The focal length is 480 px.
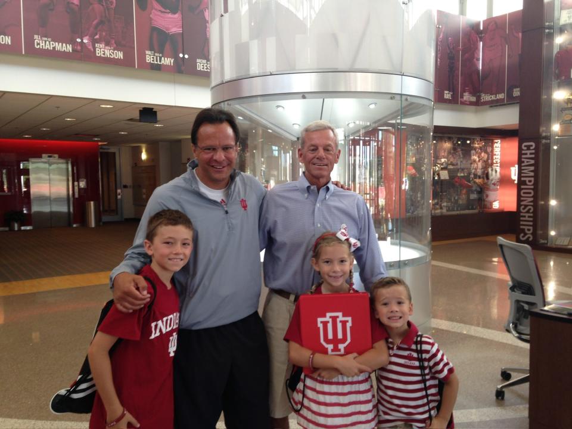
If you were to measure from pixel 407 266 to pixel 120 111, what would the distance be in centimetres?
696

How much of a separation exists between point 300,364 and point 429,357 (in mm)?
467

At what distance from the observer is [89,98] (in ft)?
23.9

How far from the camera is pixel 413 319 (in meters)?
3.86

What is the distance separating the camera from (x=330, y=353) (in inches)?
68.7

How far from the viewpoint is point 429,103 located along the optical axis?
3779 millimetres

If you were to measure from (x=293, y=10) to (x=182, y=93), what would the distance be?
529 cm

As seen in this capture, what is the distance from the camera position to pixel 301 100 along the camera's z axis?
10.8 ft

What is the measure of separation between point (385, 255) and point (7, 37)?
578cm

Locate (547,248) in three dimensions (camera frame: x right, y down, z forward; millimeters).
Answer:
(5293, 680, 9664)

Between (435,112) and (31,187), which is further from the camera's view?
(31,187)

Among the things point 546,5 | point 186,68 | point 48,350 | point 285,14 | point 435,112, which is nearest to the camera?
point 285,14

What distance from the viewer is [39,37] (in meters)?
6.52

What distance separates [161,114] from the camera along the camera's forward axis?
9359mm

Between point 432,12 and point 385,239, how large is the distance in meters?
1.77

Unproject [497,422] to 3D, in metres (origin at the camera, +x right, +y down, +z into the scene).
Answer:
(1.26, 1.24, 2.85)

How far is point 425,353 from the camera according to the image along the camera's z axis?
1.73 meters

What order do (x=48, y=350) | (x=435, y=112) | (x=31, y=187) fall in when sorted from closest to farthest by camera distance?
(x=48, y=350), (x=435, y=112), (x=31, y=187)

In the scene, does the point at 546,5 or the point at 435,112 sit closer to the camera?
the point at 546,5

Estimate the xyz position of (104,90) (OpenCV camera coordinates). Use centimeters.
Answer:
(-280, -191, 738)

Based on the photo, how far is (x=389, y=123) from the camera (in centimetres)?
364

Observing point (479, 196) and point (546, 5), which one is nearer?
point (546, 5)

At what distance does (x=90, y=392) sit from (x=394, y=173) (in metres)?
2.73
